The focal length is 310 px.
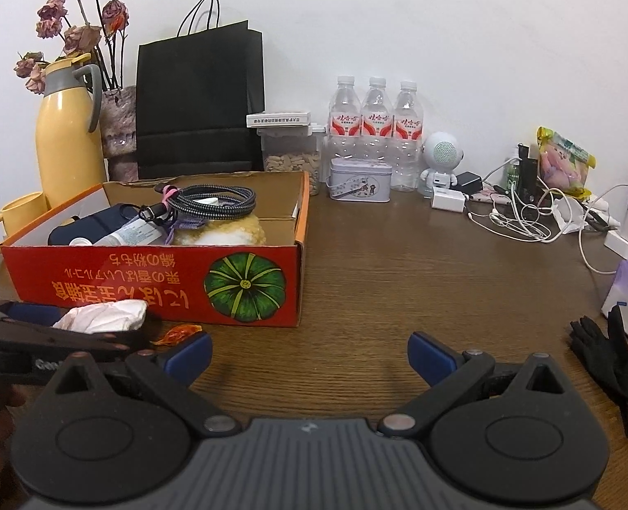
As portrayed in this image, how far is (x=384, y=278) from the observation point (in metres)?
0.30

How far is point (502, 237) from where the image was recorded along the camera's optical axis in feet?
1.32

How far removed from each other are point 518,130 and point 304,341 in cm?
67.4

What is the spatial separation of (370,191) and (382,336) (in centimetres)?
33.9

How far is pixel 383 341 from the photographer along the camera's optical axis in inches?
8.64

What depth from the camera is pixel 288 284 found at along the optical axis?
20.9 centimetres

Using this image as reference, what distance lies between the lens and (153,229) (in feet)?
0.91

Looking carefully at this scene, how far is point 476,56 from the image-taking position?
19.10 inches

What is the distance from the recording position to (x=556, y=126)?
0.52 metres

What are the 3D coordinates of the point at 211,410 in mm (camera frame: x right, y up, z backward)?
(-23, -35, -59)

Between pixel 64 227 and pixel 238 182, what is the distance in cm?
23.6

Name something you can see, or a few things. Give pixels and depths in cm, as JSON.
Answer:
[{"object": "bench", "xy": [415, 272], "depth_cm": 31.1}]

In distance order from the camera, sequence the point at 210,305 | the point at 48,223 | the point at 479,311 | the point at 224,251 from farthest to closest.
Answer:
the point at 48,223
the point at 479,311
the point at 210,305
the point at 224,251

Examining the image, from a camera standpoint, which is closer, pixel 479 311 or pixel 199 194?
pixel 479 311

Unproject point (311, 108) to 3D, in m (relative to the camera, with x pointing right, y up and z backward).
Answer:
(-0.004, 0.301, -0.580)

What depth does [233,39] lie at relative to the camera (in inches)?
16.61

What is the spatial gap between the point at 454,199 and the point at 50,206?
72.6cm

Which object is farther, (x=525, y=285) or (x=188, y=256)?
(x=525, y=285)
